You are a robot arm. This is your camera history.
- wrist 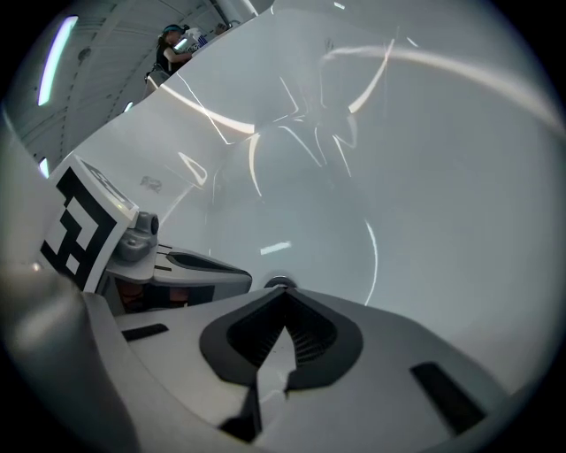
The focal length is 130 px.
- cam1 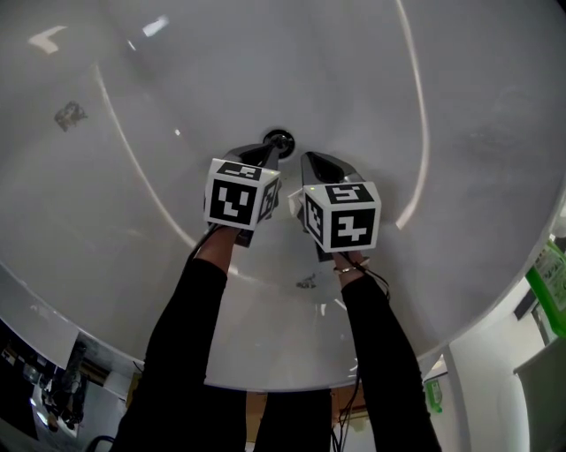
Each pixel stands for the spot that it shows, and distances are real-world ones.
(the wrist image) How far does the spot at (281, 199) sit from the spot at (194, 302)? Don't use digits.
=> nine inches
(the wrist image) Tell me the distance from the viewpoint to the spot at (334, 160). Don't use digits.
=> ten inches
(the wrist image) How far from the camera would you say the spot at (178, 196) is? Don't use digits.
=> thirteen inches
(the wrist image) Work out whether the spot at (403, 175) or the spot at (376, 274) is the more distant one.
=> the spot at (403, 175)
